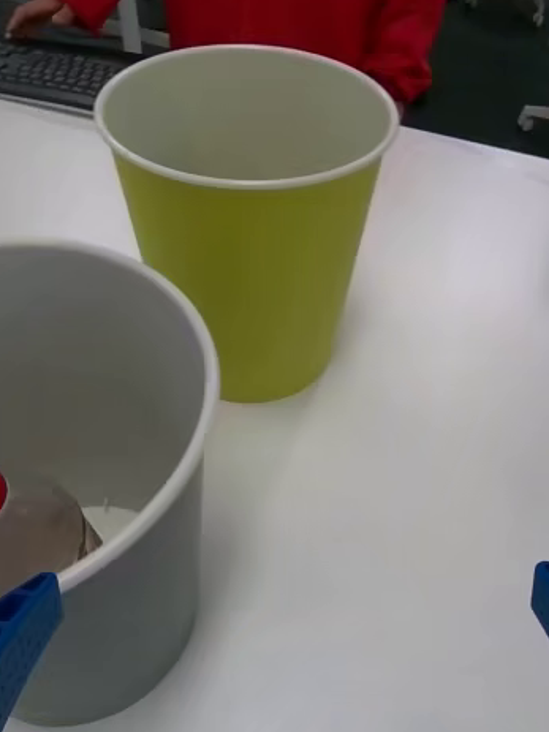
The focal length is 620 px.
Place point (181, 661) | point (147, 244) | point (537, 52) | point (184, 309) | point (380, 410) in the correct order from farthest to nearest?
point (537, 52)
point (380, 410)
point (147, 244)
point (181, 661)
point (184, 309)

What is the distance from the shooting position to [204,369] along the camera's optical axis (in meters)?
0.272

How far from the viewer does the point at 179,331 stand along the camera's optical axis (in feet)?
1.000

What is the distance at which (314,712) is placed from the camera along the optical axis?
37.8 centimetres

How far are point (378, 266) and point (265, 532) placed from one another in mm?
347

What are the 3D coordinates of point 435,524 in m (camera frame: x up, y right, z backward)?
(-0.124, 0.126, -0.472)

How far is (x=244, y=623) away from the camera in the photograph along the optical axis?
0.417 meters

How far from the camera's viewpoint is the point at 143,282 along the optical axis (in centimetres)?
31.5

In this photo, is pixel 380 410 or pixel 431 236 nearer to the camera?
pixel 380 410

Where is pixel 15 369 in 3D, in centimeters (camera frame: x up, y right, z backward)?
(-0.2, -15.3, -37.3)

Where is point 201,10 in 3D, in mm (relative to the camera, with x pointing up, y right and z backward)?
(532, -108, -971)

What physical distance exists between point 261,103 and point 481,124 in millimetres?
2394

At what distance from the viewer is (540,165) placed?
85.0 centimetres

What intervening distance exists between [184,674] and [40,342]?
0.229 meters

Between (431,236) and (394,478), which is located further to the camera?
(431,236)

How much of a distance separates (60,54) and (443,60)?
2.546m

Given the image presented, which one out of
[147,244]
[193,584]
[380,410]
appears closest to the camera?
[193,584]

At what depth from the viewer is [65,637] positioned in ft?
0.826

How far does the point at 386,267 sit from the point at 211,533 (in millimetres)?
367

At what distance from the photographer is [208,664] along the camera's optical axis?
398 millimetres

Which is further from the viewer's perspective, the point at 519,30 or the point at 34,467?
the point at 519,30

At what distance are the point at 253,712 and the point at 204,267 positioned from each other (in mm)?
292

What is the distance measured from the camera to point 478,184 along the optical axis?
813 mm
